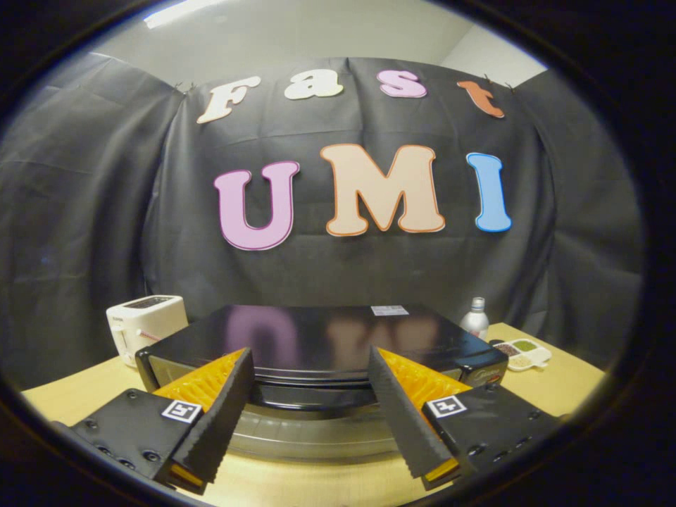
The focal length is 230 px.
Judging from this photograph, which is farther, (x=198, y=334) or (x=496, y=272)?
(x=496, y=272)

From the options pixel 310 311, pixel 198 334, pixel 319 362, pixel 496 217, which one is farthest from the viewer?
pixel 496 217

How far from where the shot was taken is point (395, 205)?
24.14 inches

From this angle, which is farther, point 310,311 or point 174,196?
point 174,196

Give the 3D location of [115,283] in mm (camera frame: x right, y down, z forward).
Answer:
(-777, 112, 516)

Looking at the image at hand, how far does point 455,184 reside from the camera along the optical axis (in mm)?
615

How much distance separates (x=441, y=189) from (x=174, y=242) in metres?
0.894

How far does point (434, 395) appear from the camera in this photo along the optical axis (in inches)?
3.14

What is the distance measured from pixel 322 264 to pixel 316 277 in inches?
1.78

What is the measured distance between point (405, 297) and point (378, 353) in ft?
1.706

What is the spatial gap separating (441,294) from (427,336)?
0.470 metres

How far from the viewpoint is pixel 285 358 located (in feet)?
0.551

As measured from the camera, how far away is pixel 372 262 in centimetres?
62.0

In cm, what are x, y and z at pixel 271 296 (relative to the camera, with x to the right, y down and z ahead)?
(-19.2, 14.2, 64.1)

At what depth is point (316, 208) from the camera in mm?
623

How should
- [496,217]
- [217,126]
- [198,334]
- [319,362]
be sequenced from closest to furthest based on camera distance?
[319,362]
[198,334]
[496,217]
[217,126]

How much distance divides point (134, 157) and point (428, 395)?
109.1 cm

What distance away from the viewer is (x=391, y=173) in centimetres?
61.4

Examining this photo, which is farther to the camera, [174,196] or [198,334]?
[174,196]

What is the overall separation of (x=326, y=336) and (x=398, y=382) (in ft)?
0.442

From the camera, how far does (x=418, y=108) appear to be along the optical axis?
0.624 m

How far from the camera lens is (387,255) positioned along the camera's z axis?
0.620 m

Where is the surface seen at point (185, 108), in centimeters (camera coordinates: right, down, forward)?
(-68.4, -81.1, 68.9)
